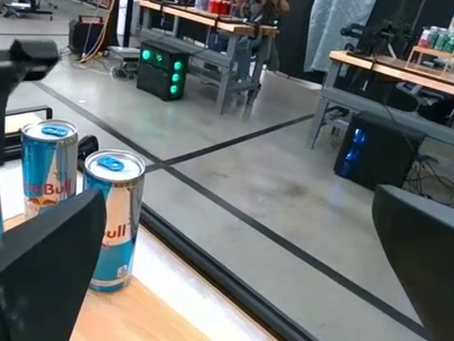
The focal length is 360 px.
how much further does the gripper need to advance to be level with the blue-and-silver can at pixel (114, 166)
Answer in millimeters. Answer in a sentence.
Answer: In the gripper's forward direction, the gap from the tips to the blue-and-silver can at pixel (114, 166) measures 198 mm.
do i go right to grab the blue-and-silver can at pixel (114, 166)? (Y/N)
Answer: N
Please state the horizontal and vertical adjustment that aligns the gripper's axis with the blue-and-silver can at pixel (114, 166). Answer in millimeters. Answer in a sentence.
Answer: It's 90 mm left and 73 mm down in the gripper's frame.
